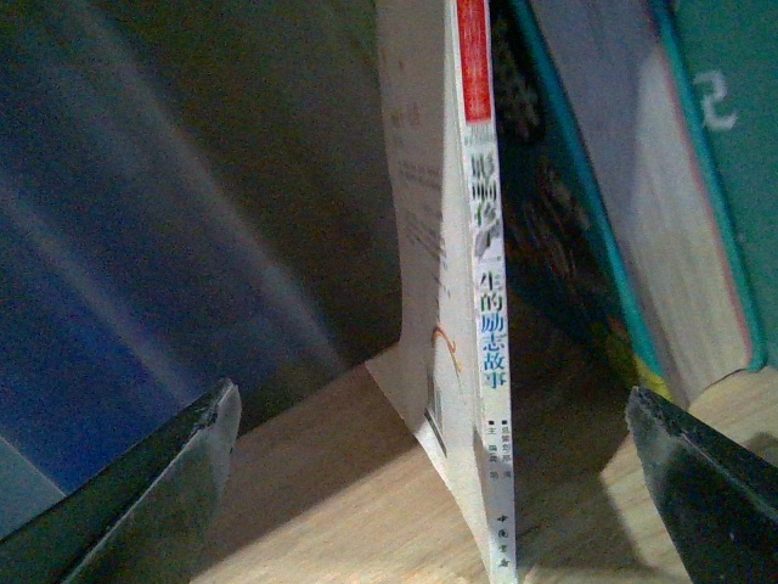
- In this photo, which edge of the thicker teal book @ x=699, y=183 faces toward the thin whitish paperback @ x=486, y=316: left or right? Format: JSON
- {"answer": "left"}
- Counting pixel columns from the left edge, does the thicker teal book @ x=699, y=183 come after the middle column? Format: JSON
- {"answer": "yes"}
